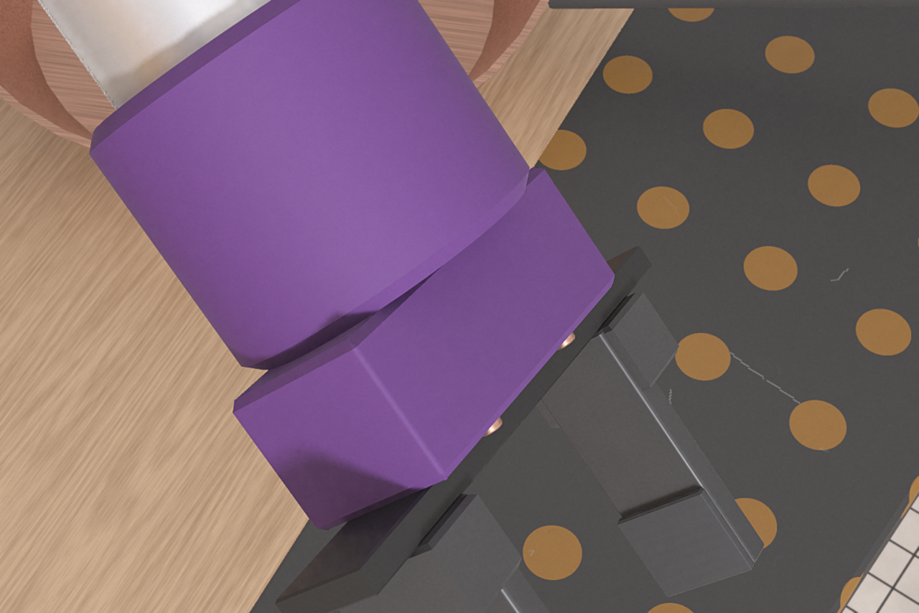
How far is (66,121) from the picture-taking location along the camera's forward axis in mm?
615

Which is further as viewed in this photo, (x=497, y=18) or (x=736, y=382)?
(x=497, y=18)

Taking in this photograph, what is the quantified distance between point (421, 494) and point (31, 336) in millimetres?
327

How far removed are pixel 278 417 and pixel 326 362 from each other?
0.060 ft

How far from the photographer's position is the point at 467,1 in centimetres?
66.4

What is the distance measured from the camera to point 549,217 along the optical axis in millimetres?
340

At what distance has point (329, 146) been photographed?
288 mm

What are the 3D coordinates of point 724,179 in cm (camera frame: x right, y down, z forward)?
(9.9, -4.7, 62.0)

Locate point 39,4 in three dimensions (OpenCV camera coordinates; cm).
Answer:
(-16.9, -12.1, 66.5)

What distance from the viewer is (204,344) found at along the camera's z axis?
0.583 m

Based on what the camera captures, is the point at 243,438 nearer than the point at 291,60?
No

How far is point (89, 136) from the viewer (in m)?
0.611

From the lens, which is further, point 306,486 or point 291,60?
point 306,486

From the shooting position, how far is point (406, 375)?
0.957 ft

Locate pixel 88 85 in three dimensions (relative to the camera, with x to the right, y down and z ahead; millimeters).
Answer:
(-144, -86, 642)

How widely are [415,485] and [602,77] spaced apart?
37.9 cm

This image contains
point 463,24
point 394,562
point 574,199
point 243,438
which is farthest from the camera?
point 463,24

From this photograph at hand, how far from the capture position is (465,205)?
0.297m

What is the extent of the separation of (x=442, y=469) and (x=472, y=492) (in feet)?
0.867

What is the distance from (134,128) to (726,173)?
0.365 meters

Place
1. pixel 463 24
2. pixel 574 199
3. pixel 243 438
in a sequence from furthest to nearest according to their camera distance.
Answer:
1. pixel 463 24
2. pixel 574 199
3. pixel 243 438

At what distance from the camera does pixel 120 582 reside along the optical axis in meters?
0.535

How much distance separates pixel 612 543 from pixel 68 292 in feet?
0.704
